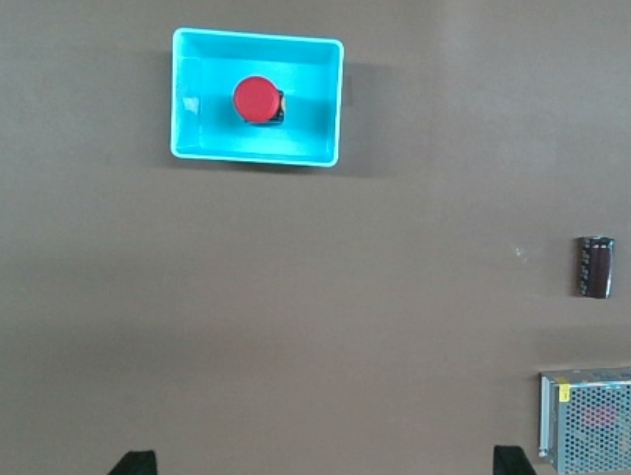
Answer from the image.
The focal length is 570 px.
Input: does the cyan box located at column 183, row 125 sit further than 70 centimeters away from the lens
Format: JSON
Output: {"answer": false}
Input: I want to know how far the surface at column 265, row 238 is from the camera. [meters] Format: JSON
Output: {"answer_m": 0.577}
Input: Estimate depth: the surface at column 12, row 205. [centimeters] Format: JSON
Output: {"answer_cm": 57.7}
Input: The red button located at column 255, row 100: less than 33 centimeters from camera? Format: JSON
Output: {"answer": false}
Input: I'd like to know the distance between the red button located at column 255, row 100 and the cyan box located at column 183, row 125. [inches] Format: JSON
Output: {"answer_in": 3.1}
